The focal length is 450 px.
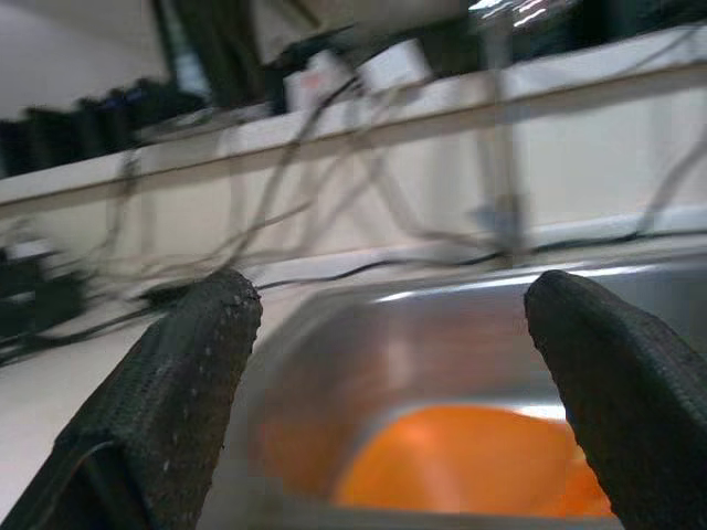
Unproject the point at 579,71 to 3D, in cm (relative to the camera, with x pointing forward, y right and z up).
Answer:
(48.6, 24.8, 22.0)

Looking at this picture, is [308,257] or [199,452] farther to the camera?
[308,257]

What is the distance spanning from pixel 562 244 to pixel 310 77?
1.268 ft

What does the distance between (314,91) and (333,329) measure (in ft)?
1.006

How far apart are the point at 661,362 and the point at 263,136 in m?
0.581

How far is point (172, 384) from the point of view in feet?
0.209

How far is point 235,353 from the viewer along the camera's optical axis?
0.088m

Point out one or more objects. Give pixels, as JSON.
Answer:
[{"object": "orange plate", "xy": [464, 457]}]

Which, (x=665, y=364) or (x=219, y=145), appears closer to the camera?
(x=665, y=364)

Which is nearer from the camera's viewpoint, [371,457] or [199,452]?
[199,452]

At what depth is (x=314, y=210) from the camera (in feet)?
2.059

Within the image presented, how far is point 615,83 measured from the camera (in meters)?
0.497

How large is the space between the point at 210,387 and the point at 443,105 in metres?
0.520

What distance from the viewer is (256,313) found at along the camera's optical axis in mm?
102

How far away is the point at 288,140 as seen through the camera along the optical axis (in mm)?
580

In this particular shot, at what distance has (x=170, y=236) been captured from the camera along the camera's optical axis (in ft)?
2.251

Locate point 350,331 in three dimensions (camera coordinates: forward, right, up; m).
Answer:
(0.503, -0.006, -0.071)

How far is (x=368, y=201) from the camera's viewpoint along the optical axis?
0.611 m
